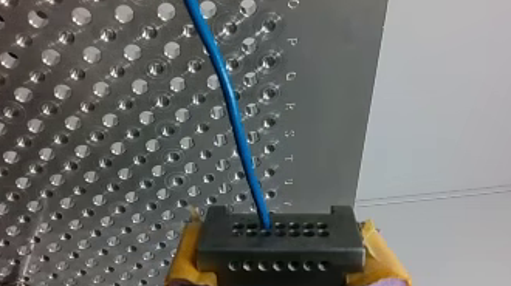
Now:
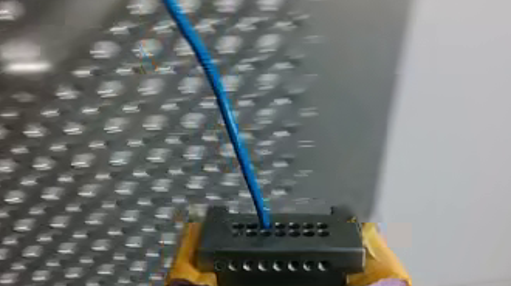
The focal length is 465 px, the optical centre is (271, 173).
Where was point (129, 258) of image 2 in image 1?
[93, 111]
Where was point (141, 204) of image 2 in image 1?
[101, 40]
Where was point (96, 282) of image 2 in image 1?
[58, 139]
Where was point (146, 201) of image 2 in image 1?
[106, 37]
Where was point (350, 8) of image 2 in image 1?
out of view
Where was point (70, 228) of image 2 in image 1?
[19, 69]
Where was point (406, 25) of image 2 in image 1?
out of view
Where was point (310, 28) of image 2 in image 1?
out of view
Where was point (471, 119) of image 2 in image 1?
out of view
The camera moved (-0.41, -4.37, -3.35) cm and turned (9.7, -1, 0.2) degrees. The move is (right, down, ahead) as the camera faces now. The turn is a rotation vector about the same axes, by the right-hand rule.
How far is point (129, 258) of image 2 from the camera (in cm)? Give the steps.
In image 1: (93, 111)
Lens distortion: small
Without the rotation = (93, 111) rotated by (-9.7, 1, -0.2) degrees = (104, 191)
Disparity in y = 191 − 258 = -67 px
Pixels from centre = 191 − 173 = 18 px
Depth = (focal length × move down − pixels from centre × move ahead) / disparity = (465 × (-4.37) − 18 × (-3.35)) / (-67) = (-2032.05 − (-60.3)) / (-67) = -1971.75 / (-67) = 29.4 cm
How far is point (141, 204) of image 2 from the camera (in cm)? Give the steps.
In image 1: (101, 40)
Lens distortion: small
Without the rotation = (101, 40) rotated by (-9.7, 1, -0.2) degrees = (115, 123)
Disparity in y = 123 − 204 = -81 px
Pixels from centre = 123 − 173 = -50 px
Depth = (focal length × move down − pixels from centre × move ahead) / disparity = (465 × (-4.37) − (-50) × (-3.35)) / (-81) = (-2032.05 − 167.5) / (-81) = -2199.55 / (-81) = 27.2 cm
